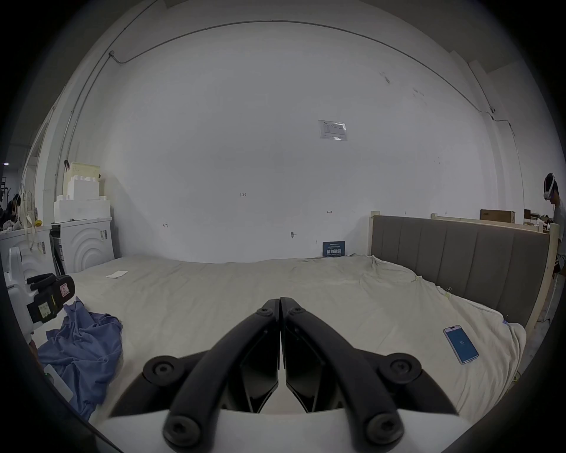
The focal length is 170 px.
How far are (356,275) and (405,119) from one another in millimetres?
1578

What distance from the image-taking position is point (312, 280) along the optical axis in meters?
0.769

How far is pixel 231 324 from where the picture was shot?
43.6 cm

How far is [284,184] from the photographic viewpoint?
44.36 inches

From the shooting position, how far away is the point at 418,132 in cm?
114.1

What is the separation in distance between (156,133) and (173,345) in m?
1.532

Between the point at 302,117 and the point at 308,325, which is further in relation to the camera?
the point at 302,117

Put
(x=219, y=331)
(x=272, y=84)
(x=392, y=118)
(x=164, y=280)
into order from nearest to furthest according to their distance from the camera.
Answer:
1. (x=219, y=331)
2. (x=164, y=280)
3. (x=272, y=84)
4. (x=392, y=118)

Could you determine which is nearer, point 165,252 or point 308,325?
point 308,325

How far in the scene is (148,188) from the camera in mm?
1057

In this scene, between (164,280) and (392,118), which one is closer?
(164,280)

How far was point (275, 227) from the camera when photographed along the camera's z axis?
1.150 meters

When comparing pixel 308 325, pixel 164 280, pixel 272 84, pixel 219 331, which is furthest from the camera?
pixel 272 84

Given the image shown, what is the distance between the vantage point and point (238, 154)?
1.086m

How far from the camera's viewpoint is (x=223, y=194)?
1.106m

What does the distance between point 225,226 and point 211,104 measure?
99.0 cm

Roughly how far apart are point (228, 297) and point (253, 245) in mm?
565

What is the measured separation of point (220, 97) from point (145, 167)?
33.51 inches

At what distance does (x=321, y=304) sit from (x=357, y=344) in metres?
0.222

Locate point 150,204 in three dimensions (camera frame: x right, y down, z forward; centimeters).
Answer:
(-107.6, -17.9, 107.2)

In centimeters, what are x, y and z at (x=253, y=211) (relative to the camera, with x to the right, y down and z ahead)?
(-20.0, -10.9, 113.0)

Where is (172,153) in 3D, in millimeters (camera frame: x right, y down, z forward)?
(-863, -576, 1046)

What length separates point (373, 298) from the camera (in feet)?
1.768
